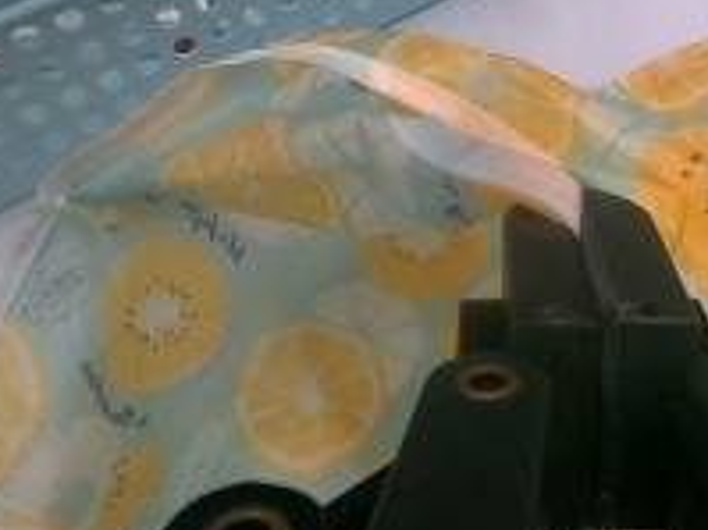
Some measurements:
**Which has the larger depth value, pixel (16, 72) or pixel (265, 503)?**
pixel (16, 72)

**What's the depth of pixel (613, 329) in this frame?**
7.8 centimetres

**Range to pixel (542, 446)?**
6.4 centimetres

